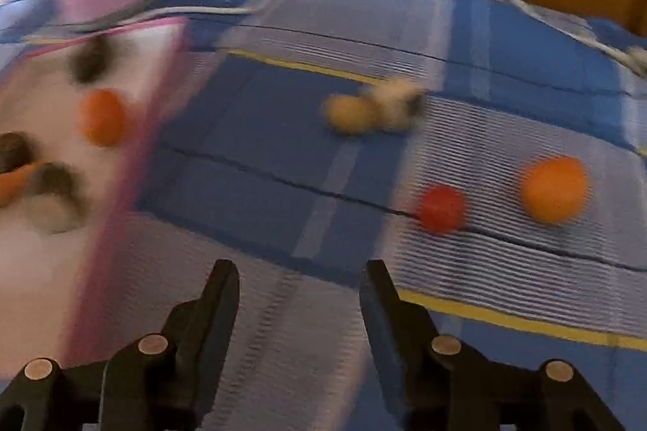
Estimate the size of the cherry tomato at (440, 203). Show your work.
Physical size ≈ 2.5 cm
Endpoints: (440, 184), (440, 233)
Apparent size = 233 - 184 = 49 px
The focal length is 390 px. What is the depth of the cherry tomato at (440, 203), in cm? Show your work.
Distance from the camera = focal length · physical size / apparent size = 390 · 2.5 / 49 = 19.9 cm
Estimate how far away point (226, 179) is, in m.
0.23
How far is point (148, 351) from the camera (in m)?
0.07
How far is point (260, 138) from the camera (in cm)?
25.0
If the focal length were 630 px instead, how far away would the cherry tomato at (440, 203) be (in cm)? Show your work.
Distance from the camera = focal length · physical size / apparent size = 630 · 2.5 / 49 = 32.1 cm
